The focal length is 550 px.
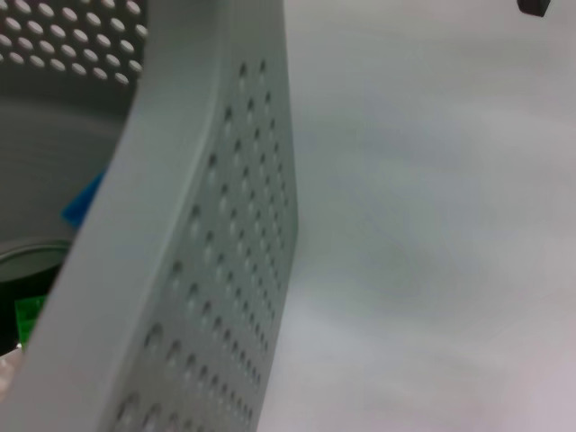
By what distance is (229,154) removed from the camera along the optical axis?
0.101 meters

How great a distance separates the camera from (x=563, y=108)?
0.243 m

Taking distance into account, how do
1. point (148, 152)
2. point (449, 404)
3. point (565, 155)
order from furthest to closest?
point (565, 155)
point (449, 404)
point (148, 152)

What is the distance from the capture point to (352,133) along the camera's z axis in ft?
0.807

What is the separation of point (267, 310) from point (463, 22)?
185mm

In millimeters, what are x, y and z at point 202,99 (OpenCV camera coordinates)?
(-9, -14, 65)

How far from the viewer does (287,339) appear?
0.207m

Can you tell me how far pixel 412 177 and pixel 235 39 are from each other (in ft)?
0.508

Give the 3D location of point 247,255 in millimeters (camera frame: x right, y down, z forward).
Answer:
(-8, 9, 132)

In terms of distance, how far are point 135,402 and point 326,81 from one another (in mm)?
209

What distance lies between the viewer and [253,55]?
107 mm

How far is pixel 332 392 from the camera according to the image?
0.650ft

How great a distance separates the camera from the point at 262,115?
122 millimetres

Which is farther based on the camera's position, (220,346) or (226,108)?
(220,346)

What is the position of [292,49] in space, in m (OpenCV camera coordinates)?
(0.005, -0.084, 0.271)

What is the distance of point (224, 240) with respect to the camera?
0.354ft

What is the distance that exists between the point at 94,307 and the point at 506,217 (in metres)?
0.199

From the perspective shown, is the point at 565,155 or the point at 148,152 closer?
the point at 148,152

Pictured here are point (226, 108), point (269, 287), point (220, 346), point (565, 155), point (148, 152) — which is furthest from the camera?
point (565, 155)

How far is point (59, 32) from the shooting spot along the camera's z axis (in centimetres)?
21.2

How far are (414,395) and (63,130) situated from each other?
19.0 cm

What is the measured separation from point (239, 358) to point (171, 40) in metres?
0.092

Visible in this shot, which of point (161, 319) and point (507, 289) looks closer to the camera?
point (161, 319)
